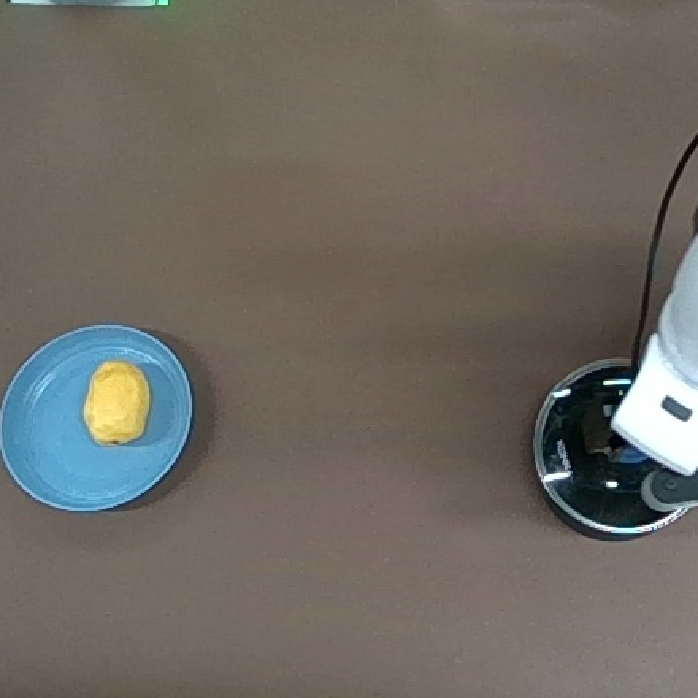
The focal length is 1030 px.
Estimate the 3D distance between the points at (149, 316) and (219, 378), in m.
0.108
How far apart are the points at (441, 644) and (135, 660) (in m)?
0.299
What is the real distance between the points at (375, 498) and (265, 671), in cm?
19.7
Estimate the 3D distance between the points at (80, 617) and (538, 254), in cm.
60.3
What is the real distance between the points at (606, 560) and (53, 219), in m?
0.719
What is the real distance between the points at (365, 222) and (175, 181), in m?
0.225
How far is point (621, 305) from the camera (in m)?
1.128
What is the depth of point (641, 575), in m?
1.036
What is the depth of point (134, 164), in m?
1.187
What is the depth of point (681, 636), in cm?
101.7
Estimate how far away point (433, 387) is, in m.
1.102
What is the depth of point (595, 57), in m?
1.221
